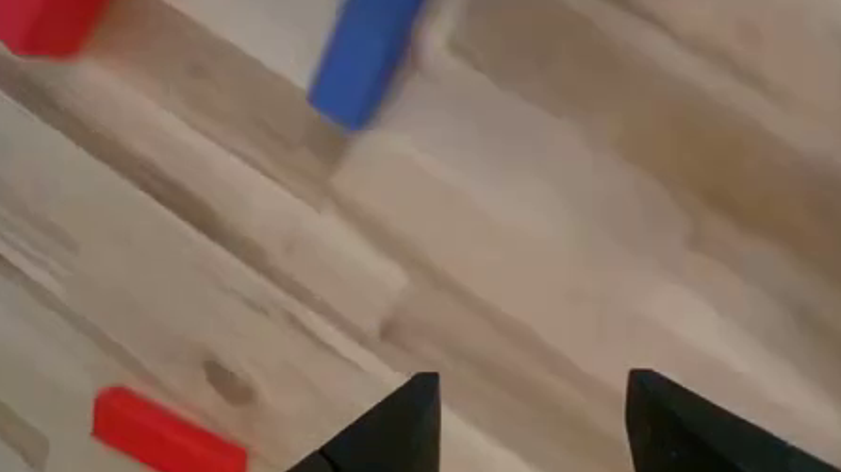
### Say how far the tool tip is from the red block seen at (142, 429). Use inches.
11.5 in

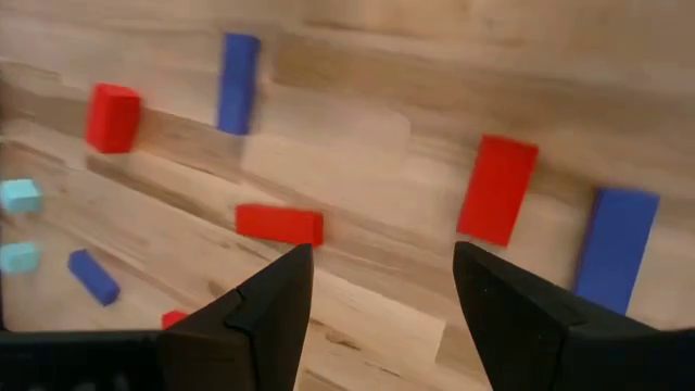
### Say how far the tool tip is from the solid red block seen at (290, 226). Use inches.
6.6 in

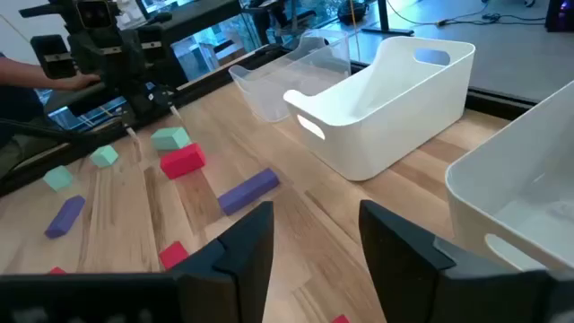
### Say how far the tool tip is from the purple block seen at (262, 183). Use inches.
9.8 in

